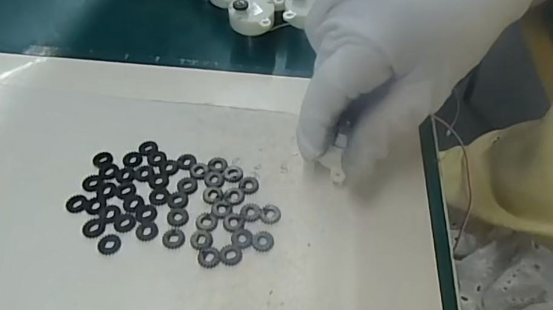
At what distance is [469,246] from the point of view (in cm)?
31.8

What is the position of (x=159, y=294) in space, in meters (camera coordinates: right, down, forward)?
(-0.053, 0.063, 0.193)

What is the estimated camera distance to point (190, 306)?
0.191 meters

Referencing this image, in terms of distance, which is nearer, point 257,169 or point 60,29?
point 257,169

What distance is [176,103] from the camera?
273 mm

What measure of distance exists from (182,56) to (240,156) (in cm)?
10.4

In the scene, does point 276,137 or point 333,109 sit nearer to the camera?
point 333,109

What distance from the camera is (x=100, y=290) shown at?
0.194 meters

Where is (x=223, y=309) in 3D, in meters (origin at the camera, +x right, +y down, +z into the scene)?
(-0.024, 0.069, 0.191)

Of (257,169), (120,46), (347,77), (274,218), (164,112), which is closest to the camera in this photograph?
(347,77)

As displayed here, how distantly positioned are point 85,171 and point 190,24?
6.01 inches

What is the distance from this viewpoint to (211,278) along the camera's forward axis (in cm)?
20.0

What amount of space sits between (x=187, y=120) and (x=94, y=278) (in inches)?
4.21

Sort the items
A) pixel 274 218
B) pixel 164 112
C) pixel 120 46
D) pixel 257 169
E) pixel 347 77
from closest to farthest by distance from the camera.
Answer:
pixel 347 77, pixel 274 218, pixel 257 169, pixel 164 112, pixel 120 46

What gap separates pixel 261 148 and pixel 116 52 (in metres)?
0.138

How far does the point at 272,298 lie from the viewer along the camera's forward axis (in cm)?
19.4

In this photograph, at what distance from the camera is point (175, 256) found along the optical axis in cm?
20.5

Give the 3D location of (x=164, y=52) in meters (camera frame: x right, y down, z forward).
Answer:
(-0.080, -0.074, 0.308)

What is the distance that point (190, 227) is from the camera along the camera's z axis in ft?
0.706

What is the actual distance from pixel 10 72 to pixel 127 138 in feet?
0.357

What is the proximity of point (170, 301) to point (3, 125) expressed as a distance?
16.4 cm

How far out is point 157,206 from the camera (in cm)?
22.3

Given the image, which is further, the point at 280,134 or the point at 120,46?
the point at 120,46
